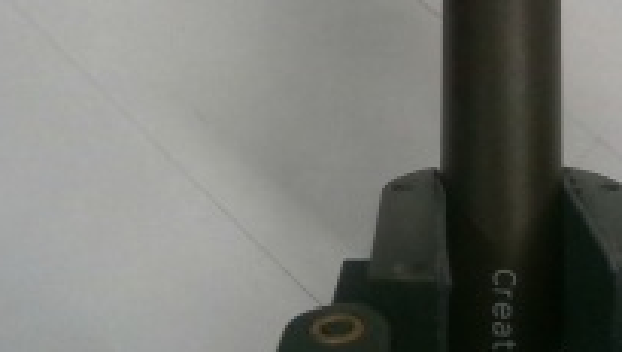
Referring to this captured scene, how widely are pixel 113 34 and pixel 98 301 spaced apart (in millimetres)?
87

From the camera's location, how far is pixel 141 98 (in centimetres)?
21.7

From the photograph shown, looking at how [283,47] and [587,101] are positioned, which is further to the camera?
[283,47]

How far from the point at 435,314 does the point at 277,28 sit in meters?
0.164

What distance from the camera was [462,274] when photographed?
8.7 cm

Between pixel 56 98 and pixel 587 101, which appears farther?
pixel 56 98

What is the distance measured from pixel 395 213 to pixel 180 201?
123 mm

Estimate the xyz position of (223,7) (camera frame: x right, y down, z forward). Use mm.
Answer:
(-27, -55, 227)

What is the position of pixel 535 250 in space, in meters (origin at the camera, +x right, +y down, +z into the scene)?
(0.030, 0.010, 0.085)

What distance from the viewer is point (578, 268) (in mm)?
80

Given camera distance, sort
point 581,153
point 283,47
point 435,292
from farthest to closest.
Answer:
point 283,47 → point 581,153 → point 435,292

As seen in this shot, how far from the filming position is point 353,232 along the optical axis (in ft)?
0.620

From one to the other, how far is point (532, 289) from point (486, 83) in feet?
0.094

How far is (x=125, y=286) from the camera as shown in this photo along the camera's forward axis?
0.193 m

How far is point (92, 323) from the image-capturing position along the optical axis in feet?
0.625

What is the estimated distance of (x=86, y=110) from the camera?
0.218 meters

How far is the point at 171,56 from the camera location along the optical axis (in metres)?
0.222

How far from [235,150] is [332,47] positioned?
0.045m

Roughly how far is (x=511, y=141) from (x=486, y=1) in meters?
0.019

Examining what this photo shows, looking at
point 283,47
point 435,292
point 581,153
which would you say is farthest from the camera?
point 283,47

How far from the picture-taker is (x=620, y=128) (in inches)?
7.41

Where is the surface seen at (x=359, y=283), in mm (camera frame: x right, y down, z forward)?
(6, 13, 81)

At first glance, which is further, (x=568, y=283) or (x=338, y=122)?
(x=338, y=122)
